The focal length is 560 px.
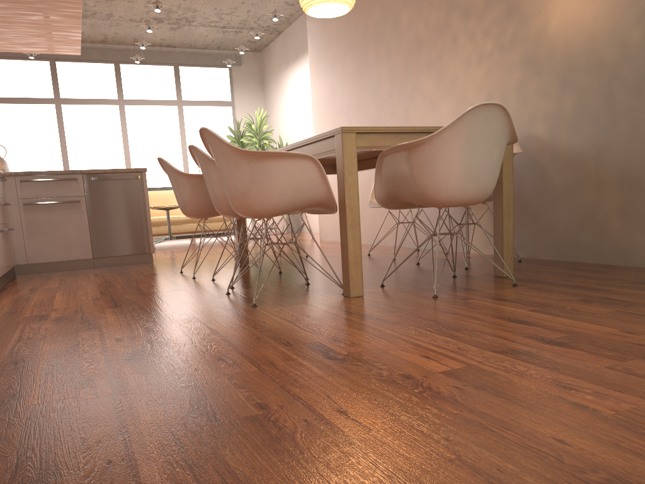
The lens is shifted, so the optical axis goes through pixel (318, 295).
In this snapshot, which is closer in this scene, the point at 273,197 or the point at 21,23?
the point at 273,197

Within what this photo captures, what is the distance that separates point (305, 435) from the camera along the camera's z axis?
1130mm

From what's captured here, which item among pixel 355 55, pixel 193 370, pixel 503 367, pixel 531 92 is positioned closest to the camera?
pixel 503 367

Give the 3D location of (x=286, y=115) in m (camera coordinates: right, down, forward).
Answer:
(-0.55, -3.17, 9.79)

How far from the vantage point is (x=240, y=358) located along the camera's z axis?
174cm

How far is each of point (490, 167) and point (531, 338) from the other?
113cm

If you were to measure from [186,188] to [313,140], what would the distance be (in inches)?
52.8

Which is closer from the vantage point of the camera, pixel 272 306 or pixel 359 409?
pixel 359 409

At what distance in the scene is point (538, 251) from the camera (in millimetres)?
3845

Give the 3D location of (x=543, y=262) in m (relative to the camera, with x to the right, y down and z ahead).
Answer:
(1.47, -0.22, 3.63)

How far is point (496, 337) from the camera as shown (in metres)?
1.81

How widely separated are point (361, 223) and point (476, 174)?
3626mm

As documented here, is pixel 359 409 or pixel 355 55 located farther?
pixel 355 55

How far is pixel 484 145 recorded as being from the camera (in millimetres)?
2549

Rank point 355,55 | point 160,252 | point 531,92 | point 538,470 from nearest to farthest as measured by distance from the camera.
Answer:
point 538,470 → point 531,92 → point 355,55 → point 160,252

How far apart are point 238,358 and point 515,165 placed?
2976 mm

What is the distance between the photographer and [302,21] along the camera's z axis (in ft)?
28.6

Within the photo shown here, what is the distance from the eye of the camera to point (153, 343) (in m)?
2.02

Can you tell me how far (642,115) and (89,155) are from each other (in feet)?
29.2

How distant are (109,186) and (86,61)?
18.5 ft

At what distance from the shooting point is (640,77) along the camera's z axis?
303cm

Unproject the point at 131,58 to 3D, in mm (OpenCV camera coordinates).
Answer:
(-3268, -4153, 9718)

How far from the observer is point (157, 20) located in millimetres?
8553
